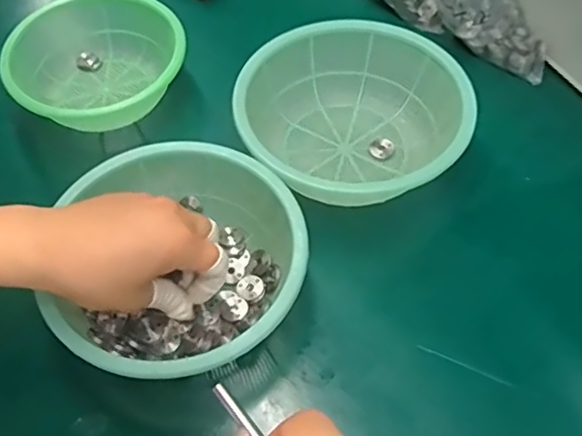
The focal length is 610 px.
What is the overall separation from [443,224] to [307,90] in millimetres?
182

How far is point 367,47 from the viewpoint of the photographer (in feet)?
1.863

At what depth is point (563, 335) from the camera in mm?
447

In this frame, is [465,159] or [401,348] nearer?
[401,348]

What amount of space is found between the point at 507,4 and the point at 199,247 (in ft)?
1.365

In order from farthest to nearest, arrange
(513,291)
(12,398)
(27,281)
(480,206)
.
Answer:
(480,206)
(513,291)
(12,398)
(27,281)

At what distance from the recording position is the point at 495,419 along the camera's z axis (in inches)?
16.18

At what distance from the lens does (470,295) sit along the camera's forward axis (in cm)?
46.6

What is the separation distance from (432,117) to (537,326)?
0.669ft

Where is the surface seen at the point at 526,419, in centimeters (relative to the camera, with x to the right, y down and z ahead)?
(15.6, 13.5, 41.0)

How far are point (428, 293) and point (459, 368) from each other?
0.062 m

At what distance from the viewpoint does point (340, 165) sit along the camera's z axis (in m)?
0.541

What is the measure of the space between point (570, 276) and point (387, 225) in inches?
5.57

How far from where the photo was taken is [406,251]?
1.604 feet

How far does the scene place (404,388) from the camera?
0.422m

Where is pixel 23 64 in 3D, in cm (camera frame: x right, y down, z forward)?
(-25.6, -14.6, 57.2)

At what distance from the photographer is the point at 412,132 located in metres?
0.558

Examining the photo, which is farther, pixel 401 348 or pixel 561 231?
pixel 561 231

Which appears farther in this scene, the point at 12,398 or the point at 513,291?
the point at 513,291

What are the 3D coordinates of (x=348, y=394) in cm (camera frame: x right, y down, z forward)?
(4.0, 12.3, 41.5)

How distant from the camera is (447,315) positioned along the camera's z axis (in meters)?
0.455

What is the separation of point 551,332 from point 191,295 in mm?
261

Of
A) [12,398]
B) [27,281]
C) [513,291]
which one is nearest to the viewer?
[27,281]
